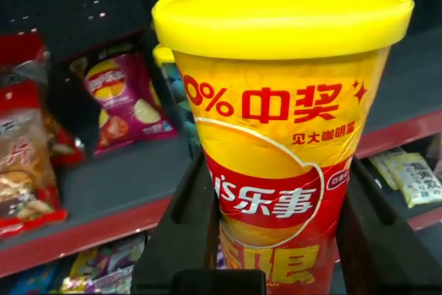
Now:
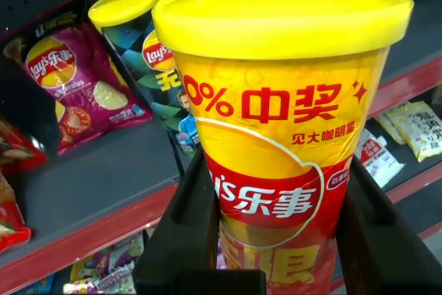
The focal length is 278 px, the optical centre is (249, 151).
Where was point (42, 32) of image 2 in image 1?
[104, 55]
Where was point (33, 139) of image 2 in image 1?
[76, 139]
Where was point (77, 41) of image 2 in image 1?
[128, 66]
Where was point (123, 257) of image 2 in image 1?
[123, 260]
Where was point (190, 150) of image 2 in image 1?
hidden
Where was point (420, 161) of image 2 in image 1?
[410, 207]
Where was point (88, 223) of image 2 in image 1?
[114, 212]
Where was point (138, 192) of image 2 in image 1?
[160, 192]
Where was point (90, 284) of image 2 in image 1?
[89, 281]
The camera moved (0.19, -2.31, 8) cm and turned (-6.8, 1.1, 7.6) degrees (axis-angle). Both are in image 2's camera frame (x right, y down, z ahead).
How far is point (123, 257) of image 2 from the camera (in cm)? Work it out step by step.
Match in image 1: (123, 260)
Lens distortion: small
With the camera's turn undone = (123, 260) rotated by (6.8, -1.1, -7.6) degrees = (135, 240)
Shift in y = 240 - 257 = -17 px
Pixels from centre = 240 - 151 = 89 px
Depth = (focal length * move down - pixels from centre * move ahead) / shift = (278 * (-2.31) - 89 * 8) / (-17) = (-642.18 - 712) / (-17) = -1354.18 / (-17) = 79.7 cm
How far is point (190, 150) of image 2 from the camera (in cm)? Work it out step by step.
Match in image 1: hidden, so can't triangulate
Estimated depth ≈ 37.7 cm
